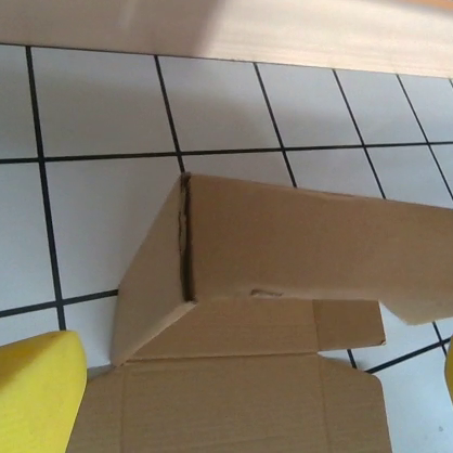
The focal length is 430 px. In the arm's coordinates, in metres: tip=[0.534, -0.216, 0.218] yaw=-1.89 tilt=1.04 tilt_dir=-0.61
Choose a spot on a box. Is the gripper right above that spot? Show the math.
Box: at (251, 276)
Spot straight below the gripper: (110, 403)
Gap right in the image ≈ 0.017 m
Gap up in the image ≈ 0.033 m
Image right, in the arm's axes = (cos(yaw), sin(yaw)) = (cos(-1.89), sin(-1.89)) = (-0.314, -0.949)
Image up, in the arm's axes = (-sin(yaw), cos(yaw)) = (0.949, -0.314)
Move = gap right × image right + gap up × image up = 0.017 × (-0.314, -0.949) + 0.033 × (0.949, -0.314) = (0.026, -0.026) m
New position = tip + move = (0.534, -0.216) + (0.026, -0.026) = (0.560, -0.242) m
Distance to move = √(0.026² + (-0.026)²) = 0.037 m
Lined up (within 0.02 m)? 0.037 ≥ 0.02, so no
